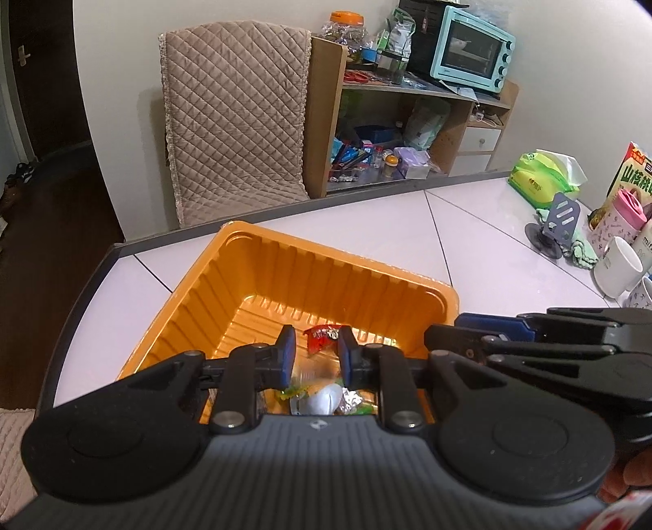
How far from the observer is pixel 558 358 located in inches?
3.72

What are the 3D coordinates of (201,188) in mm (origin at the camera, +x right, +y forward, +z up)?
(-372, 900, 220)

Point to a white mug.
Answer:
[617,266]

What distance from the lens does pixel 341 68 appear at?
2.175 feet

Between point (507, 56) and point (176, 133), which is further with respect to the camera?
point (507, 56)

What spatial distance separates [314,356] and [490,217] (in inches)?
15.10

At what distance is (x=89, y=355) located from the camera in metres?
0.221

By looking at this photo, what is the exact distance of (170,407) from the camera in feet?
0.197

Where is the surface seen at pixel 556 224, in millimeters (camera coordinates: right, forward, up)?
(384, 379, 55)

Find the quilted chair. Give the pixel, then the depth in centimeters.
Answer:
(232, 118), 79.7 centimeters

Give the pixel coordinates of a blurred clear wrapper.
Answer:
(311, 373)

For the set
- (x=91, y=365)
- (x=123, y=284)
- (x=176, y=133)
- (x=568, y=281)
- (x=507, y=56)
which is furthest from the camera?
(x=507, y=56)

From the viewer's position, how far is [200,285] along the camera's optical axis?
22.4 cm

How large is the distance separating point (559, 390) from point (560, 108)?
132.8 centimetres

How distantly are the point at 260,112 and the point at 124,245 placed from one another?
65.9 cm

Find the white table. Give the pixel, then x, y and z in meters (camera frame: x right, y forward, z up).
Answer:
(408,237), at (0.117, 0.386, 0.028)

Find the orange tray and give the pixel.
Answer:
[317, 281]

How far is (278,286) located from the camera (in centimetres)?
28.1

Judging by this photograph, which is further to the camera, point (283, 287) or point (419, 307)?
point (283, 287)

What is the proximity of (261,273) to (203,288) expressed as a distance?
0.207 ft

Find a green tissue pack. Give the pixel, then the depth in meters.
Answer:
(542, 179), 0.472 meters

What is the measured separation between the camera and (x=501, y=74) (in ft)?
3.114

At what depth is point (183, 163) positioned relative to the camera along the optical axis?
815mm
